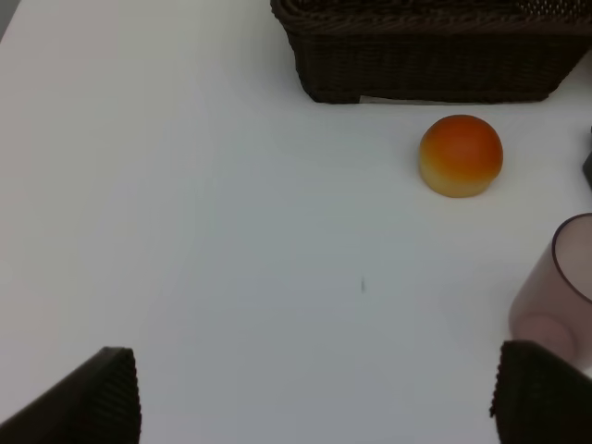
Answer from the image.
How far into the scene is the mauve cup near [560, 287], counting from the camera?
1. 31 cm
2. 16 cm
=> 1. 31 cm
Would the peach-like fruit near [461, 154] be more than 20 cm from the camera in this shot?
1. Yes
2. No
=> 1. Yes
the depth at the point at [237, 196]?
1. 26 cm
2. 46 cm
3. 15 cm
4. 8 cm
=> 2. 46 cm
Say the depth of the point at [421, 43].
1. 90 cm
2. 45 cm
=> 2. 45 cm
Along the viewing direction, how far away is the point at [68, 274]?
1. 61 cm
2. 42 cm
=> 2. 42 cm
